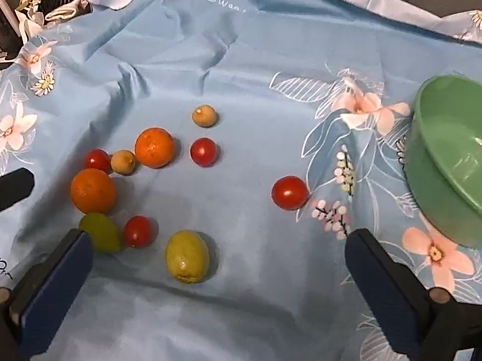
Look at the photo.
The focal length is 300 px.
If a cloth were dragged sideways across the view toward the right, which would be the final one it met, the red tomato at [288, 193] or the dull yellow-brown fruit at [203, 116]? the red tomato
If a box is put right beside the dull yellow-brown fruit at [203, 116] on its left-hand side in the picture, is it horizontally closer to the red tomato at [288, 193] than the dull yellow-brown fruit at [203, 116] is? no
